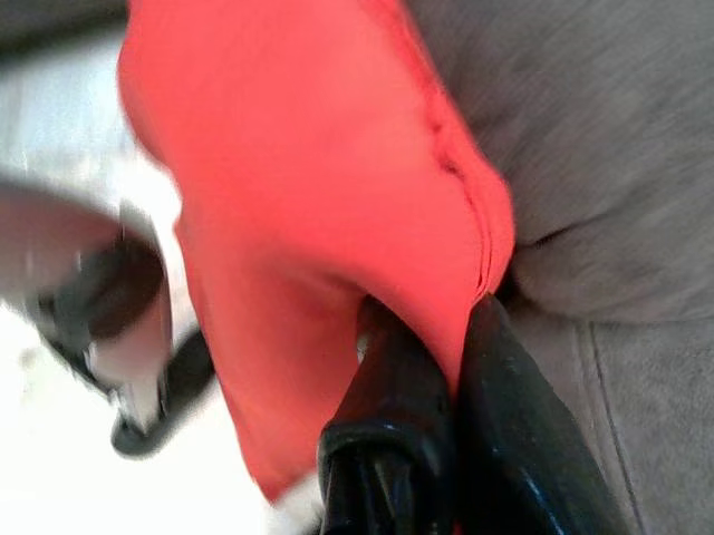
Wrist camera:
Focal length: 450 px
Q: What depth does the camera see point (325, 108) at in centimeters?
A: Approximately 9 cm
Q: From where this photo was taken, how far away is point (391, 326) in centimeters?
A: Approximately 7 cm
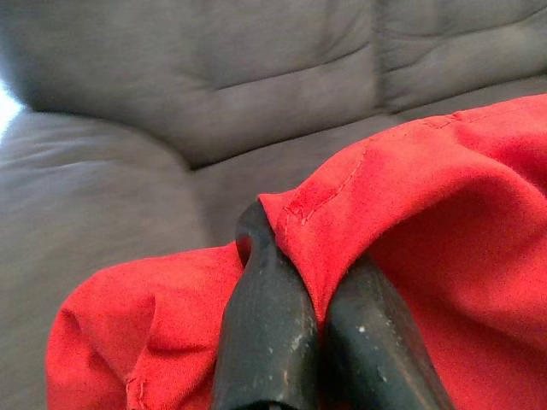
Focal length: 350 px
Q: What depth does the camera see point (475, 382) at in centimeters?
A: Approximately 9 cm
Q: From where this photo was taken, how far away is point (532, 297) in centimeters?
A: Approximately 8 cm
